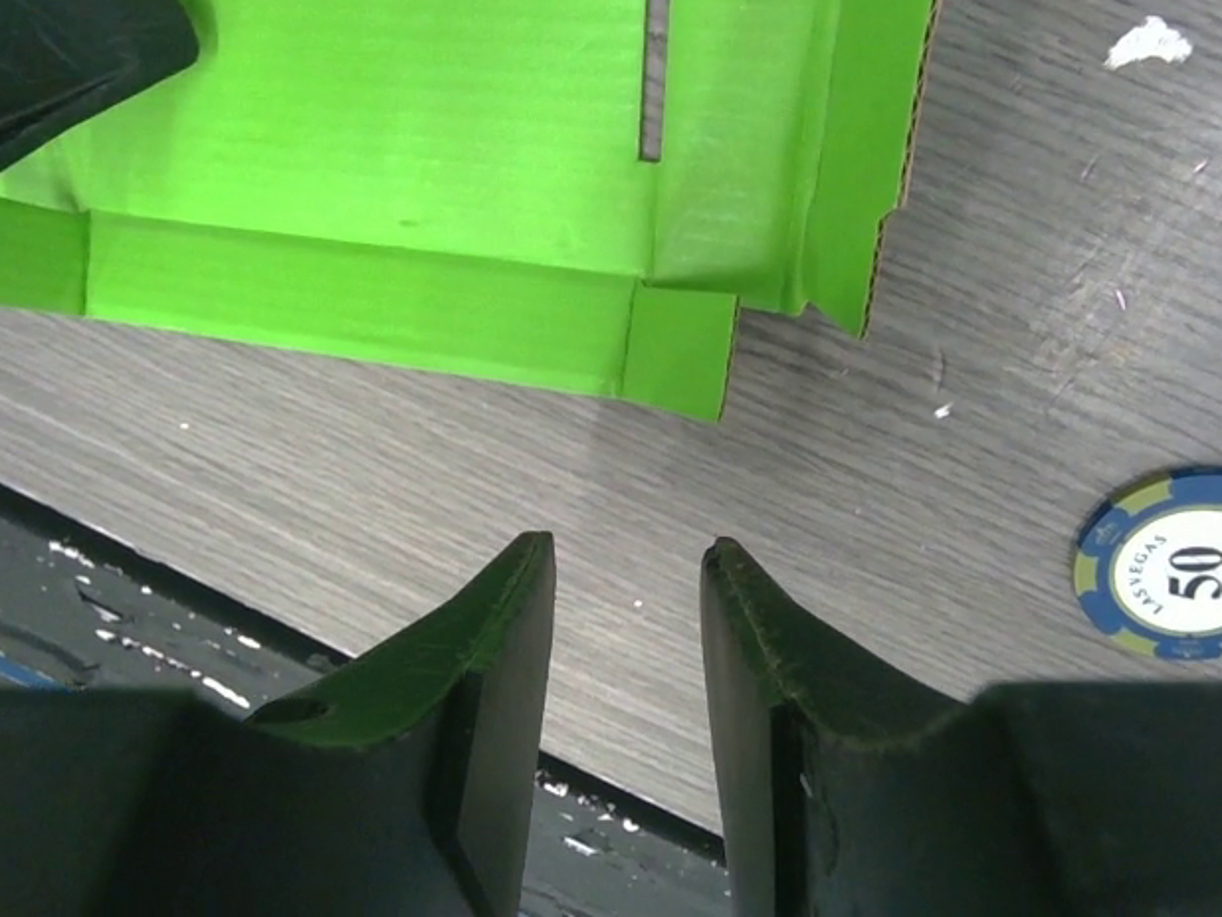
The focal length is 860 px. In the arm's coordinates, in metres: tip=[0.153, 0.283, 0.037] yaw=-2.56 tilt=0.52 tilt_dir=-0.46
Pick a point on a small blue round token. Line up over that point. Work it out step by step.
Small blue round token: pixel (1201, 555)
Spot straight below the gripper: (663, 483)
Offset right in the picture: about 0.098 m
Offset up in the picture: about 0.000 m
Picture right, in the arm's axes = (cos(yaw), sin(yaw)) = (cos(-2.56), sin(-2.56)) = (-0.836, -0.549)
Picture up, in the arm's axes = (-sin(yaw), cos(yaw)) = (0.549, -0.836)
Move = offset right * picture right + offset up * picture up = 0.098 * (-0.836, -0.549) + 0.000 * (0.549, -0.836) = (-0.082, -0.054) m
Goal = tip + move = (0.153, 0.283) + (-0.082, -0.054) = (0.071, 0.229) m
Length of the move = sqrt((-0.082)^2 + (-0.054)^2) = 0.098 m
Lined up before the move (within 0.02 m)? 0.098 >= 0.02, so no
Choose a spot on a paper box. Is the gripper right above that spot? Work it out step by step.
Paper box: pixel (379, 195)
Spot straight below the gripper: (663, 483)
Offset right in the picture: about -0.054 m
Offset up in the picture: about 0.056 m
Picture right, in the arm's axes = (cos(yaw), sin(yaw)) = (cos(-2.56), sin(-2.56)) = (-0.836, -0.549)
Picture up, in the arm's axes = (-sin(yaw), cos(yaw)) = (0.549, -0.836)
Move = offset right * picture right + offset up * picture up = -0.054 * (-0.836, -0.549) + 0.056 * (0.549, -0.836) = (0.076, -0.017) m
Goal = tip + move = (0.153, 0.283) + (0.076, -0.017) = (0.229, 0.266) m
Length of the move = sqrt(0.076^2 + (-0.017)^2) = 0.078 m
Lined up (within 0.02 m)? 0.078 >= 0.02, so no
